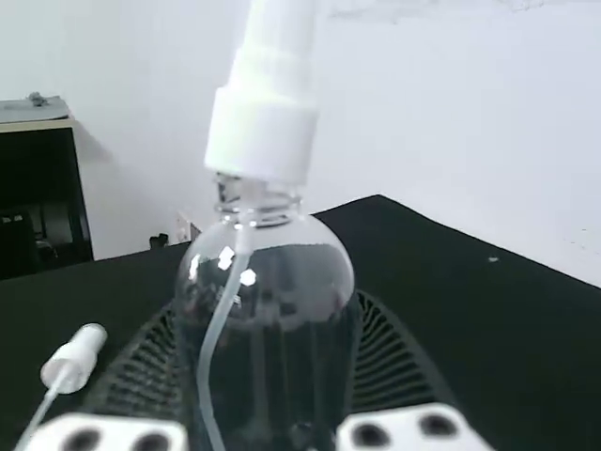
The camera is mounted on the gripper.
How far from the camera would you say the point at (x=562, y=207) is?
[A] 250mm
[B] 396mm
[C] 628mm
B
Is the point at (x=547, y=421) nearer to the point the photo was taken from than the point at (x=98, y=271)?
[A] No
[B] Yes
B
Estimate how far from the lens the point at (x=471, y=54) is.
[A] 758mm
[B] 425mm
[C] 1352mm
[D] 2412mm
B
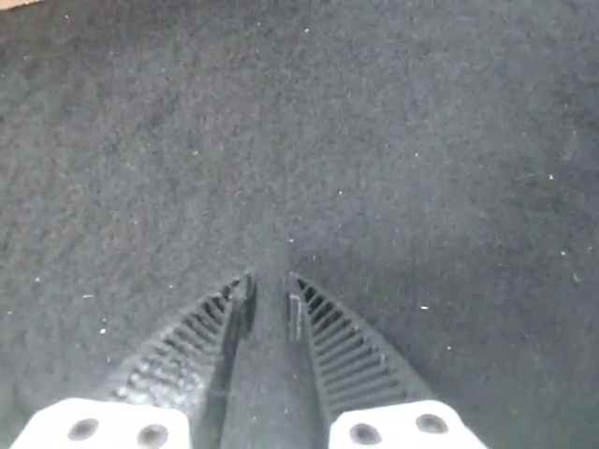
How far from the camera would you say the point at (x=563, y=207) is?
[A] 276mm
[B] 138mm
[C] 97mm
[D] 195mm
B
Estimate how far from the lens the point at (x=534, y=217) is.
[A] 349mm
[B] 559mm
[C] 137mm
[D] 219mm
C
